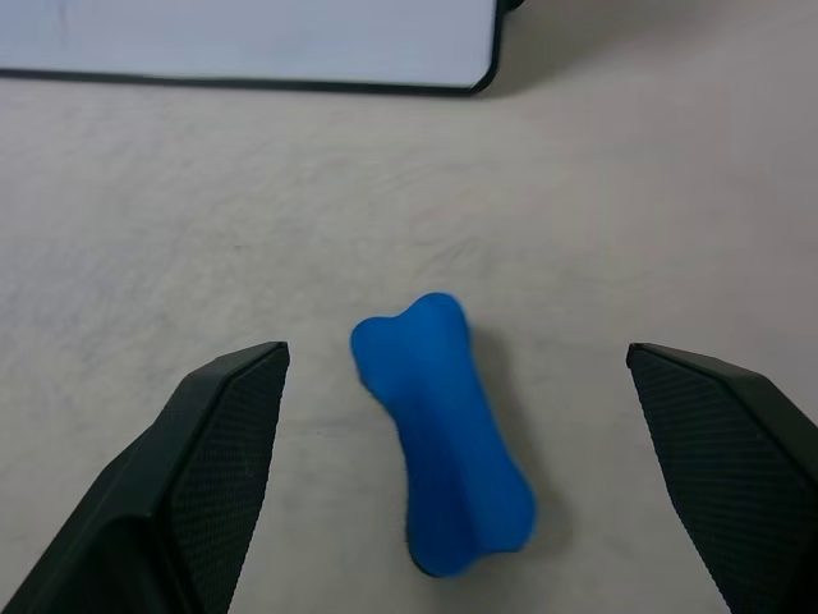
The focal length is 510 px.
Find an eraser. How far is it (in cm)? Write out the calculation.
Pixel: (444, 431)
Edges: (392, 316), (484, 556)
Span in the image = sqrt((484 - 392)^2 + (556 - 316)^2) = 257 px
Physical span: about 6.9 cm
Distance = focal length * physical span / span in the image = 510 * 6.9 / 257 = 13.7 cm
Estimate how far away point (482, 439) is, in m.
0.129
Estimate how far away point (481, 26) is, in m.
0.201
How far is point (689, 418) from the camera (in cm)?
8.1
